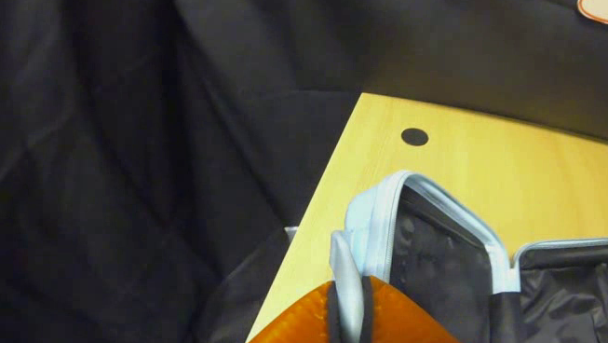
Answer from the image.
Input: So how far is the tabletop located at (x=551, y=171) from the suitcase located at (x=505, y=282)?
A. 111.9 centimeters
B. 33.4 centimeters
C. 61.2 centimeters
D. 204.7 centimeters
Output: B
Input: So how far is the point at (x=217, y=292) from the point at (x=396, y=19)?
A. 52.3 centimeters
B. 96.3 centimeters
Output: B
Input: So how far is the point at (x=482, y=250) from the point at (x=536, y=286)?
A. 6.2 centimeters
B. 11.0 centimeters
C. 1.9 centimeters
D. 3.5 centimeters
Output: B
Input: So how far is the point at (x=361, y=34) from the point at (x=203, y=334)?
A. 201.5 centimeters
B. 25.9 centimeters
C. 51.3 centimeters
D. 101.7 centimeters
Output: D
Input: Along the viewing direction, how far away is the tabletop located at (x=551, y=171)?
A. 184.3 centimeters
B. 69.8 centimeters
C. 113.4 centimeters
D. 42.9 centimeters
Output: D
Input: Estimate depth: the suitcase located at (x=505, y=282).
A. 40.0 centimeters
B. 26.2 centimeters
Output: B
